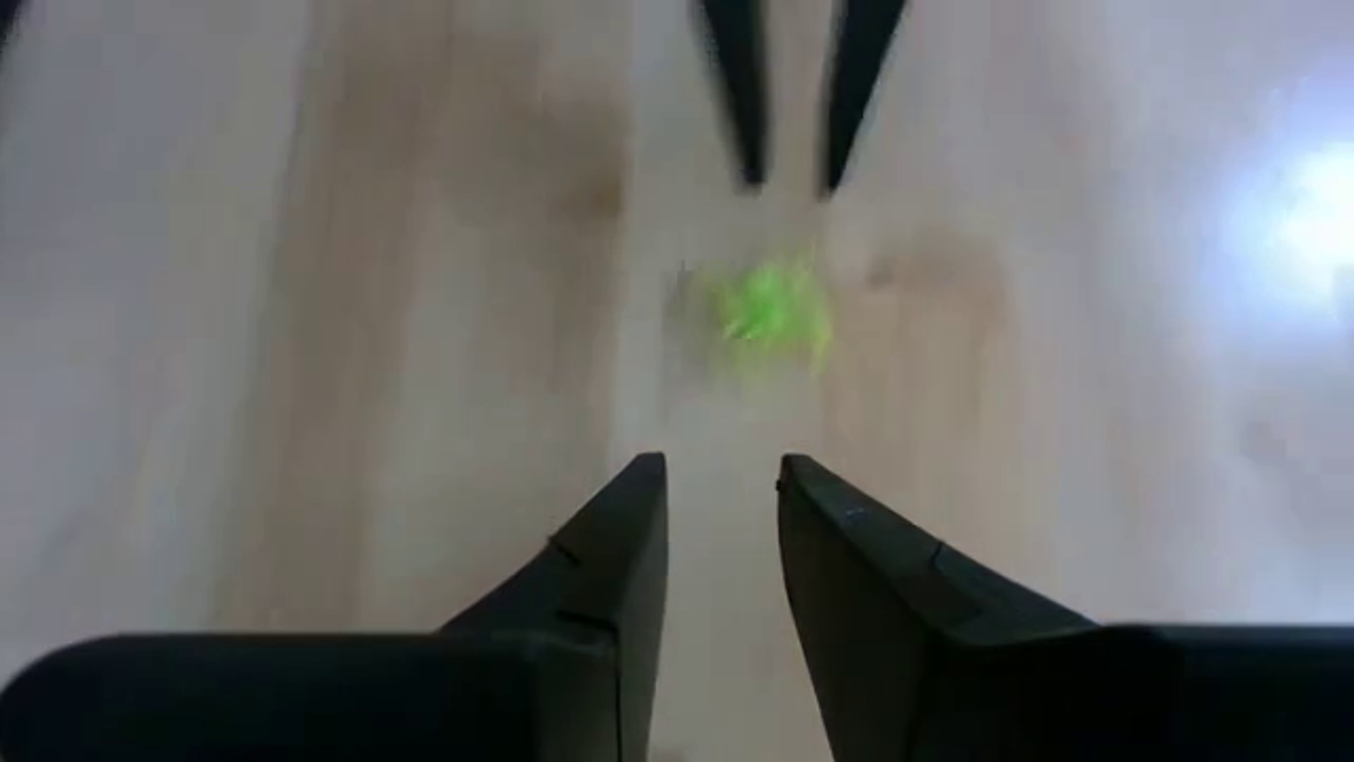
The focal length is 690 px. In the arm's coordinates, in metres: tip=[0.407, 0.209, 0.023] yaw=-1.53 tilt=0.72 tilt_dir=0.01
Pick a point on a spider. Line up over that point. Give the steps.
Spider: pixel (766, 307)
Where the gripper would land: (725, 524)
Error right in the image ≈ 0.010 m
Error up in the image ≈ 0.047 m
Image right, in the arm's axes = (cos(yaw), sin(yaw)) = (cos(-1.53), sin(-1.53)) = (0.041, -0.999)
Image up, in the arm's axes = (-sin(yaw), cos(yaw)) = (0.999, 0.041)
Move = error right × image right + error up × image up = 0.010 × (0.041, -0.999) + 0.047 × (0.999, 0.041) = (0.047, -0.008) m
Goal = tip + move = (0.407, 0.209) + (0.047, -0.008) = (0.454, 0.201) m
Distance to move = √(0.047² + (-0.008)²) = 0.048 m
Already lined up (within 0.02 m)? 0.048 ≥ 0.02, so no
